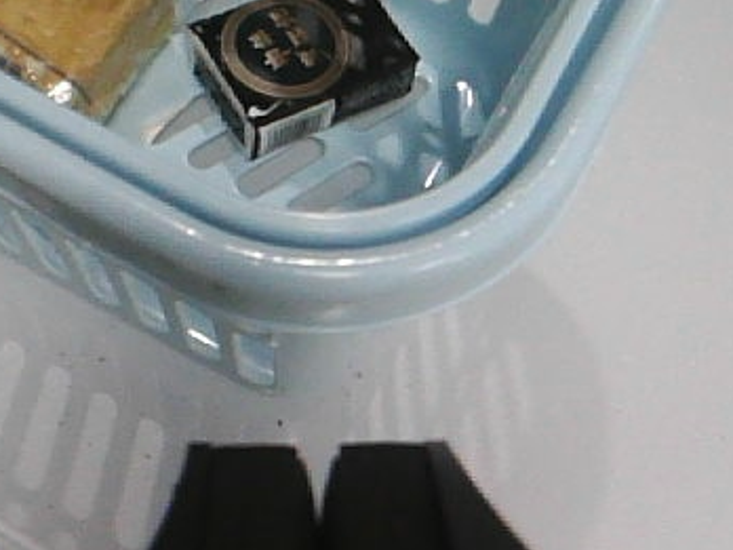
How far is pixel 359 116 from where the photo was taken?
413 millimetres

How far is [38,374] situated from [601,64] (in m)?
0.234

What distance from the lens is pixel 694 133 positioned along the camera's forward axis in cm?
43.5

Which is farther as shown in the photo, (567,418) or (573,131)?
(567,418)

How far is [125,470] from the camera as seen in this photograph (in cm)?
35.1

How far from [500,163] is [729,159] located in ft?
0.861

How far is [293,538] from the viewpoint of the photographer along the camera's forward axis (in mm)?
95

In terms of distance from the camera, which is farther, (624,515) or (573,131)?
(624,515)

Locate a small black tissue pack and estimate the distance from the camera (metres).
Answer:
(302, 57), 0.394 metres

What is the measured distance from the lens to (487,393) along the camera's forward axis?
0.378m

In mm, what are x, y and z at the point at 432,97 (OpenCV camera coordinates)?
(27, -72, 424)

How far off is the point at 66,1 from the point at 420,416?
196mm

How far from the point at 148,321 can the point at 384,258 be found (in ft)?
0.602

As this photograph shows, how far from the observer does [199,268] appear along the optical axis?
7.50 inches

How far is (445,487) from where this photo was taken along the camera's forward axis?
104 mm

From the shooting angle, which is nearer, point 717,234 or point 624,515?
point 624,515

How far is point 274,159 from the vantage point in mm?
402

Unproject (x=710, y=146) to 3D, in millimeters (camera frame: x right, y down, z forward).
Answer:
(140, -53, 433)
